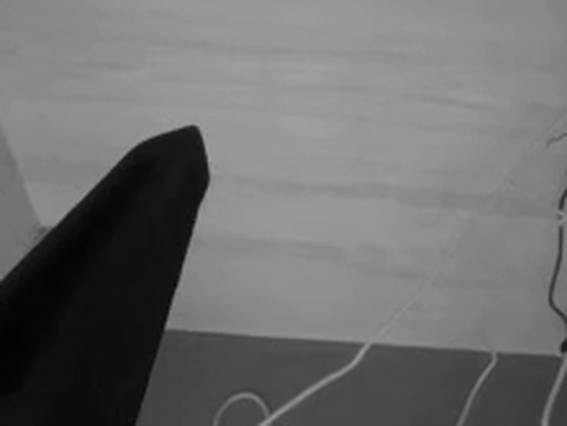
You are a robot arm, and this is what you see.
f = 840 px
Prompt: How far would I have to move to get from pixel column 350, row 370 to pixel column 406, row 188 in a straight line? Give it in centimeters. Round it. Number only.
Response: 32

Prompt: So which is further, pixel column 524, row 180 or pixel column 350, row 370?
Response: pixel column 350, row 370

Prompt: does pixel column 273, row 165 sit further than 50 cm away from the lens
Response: Yep

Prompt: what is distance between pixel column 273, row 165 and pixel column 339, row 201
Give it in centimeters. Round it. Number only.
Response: 9

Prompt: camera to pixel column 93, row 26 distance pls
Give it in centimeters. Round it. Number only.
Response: 97

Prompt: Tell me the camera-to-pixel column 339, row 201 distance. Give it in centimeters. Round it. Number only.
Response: 108

